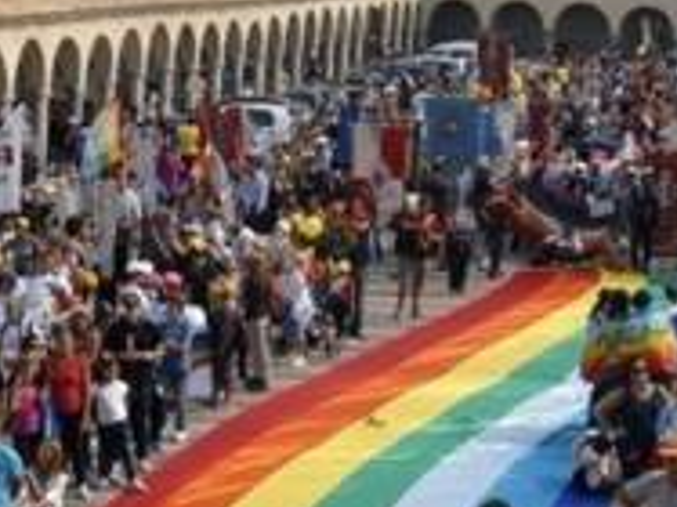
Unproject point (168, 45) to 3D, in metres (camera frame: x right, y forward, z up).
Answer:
(-3.03, 51.01, 3.71)

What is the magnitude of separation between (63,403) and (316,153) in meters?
17.9

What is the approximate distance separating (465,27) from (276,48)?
47.0 feet

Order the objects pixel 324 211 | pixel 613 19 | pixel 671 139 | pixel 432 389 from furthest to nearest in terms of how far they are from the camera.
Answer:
pixel 613 19, pixel 671 139, pixel 324 211, pixel 432 389

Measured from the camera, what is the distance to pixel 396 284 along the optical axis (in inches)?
1264

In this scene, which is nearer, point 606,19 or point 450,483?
point 450,483

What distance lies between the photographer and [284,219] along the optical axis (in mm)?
30161

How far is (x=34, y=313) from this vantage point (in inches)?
845

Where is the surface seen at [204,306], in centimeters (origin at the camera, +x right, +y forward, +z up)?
(-113, 2421, -44)

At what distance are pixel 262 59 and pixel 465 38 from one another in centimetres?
1542

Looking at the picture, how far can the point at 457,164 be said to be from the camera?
34.6m

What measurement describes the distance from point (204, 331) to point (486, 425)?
3.53 metres

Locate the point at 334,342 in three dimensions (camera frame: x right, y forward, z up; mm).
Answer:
(-34, 26695, -829)

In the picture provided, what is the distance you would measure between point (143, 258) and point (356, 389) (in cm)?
480

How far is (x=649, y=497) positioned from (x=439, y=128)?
20990 mm

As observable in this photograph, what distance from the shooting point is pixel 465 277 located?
31820 millimetres

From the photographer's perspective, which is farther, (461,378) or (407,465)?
(461,378)

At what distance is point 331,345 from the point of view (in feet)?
87.1

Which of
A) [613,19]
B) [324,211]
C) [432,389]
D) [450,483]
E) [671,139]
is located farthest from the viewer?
[613,19]

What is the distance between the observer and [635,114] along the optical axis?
4434 centimetres

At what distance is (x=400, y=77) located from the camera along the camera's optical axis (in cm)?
5546

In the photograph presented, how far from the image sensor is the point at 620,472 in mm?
17228
